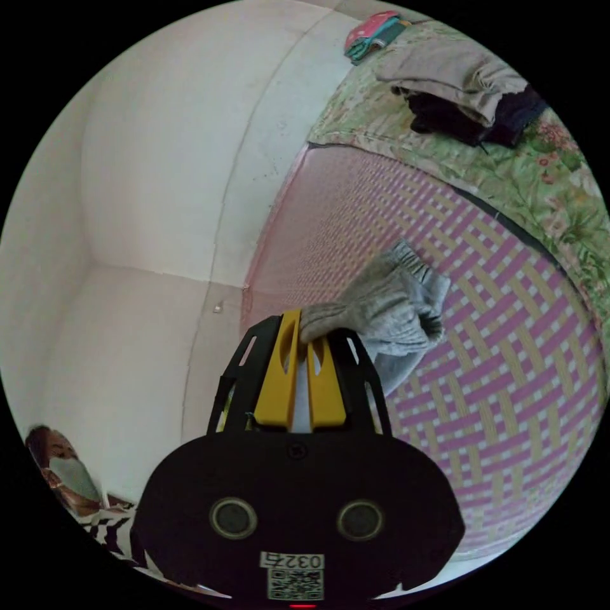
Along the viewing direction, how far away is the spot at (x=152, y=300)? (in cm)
Close to 147.4 cm.
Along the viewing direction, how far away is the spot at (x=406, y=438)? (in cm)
Close to 18.8 cm.
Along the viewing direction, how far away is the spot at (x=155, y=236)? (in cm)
Close to 128.2 cm.
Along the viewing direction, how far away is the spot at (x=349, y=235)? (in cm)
Close to 42.8 cm.
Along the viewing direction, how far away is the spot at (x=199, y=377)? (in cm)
Close to 135.4 cm.
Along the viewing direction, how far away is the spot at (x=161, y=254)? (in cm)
Close to 145.2 cm.
